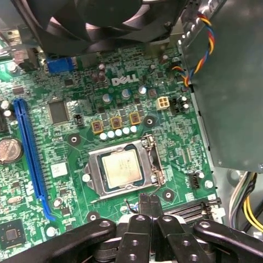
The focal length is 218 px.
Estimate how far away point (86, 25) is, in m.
0.15
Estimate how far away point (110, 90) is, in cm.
21.5
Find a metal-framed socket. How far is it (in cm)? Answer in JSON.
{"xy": [93, 181], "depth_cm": 20.3}
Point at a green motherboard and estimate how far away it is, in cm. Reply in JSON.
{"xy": [74, 142], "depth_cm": 20.6}
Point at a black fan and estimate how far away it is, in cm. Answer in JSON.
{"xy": [96, 22], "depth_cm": 12.8}
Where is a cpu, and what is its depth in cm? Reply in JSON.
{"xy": [121, 166], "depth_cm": 20.4}
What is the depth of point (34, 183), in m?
0.19
